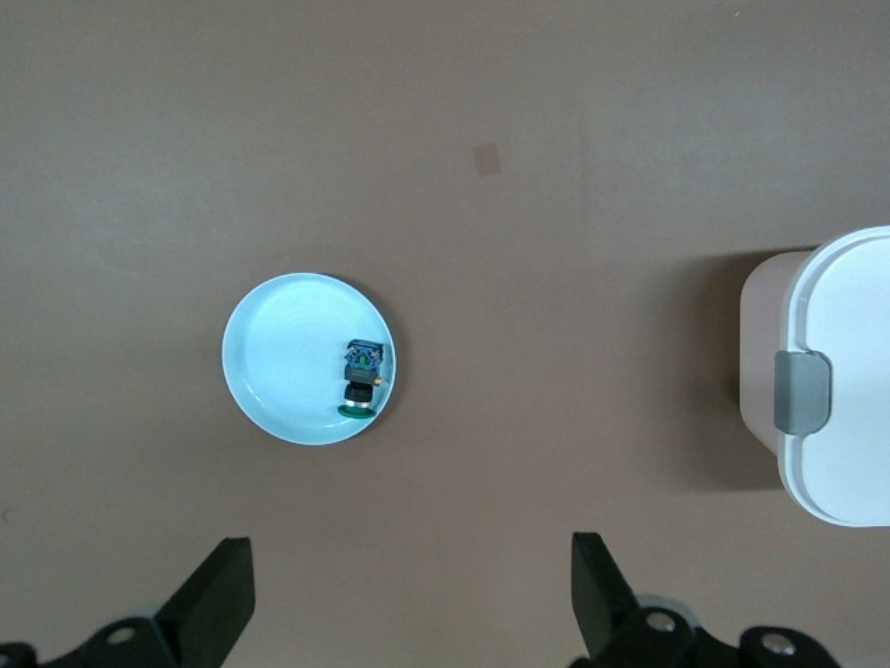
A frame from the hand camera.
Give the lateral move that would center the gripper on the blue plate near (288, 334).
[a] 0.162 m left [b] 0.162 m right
[a] 0.162 m left

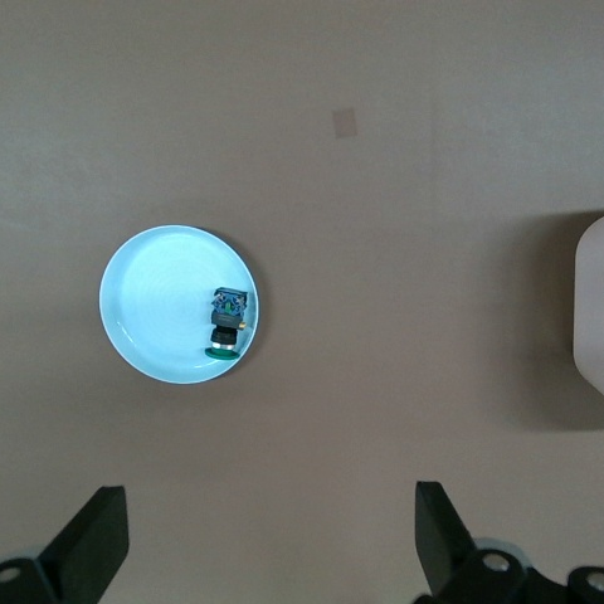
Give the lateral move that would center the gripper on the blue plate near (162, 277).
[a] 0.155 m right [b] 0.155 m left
[b] 0.155 m left

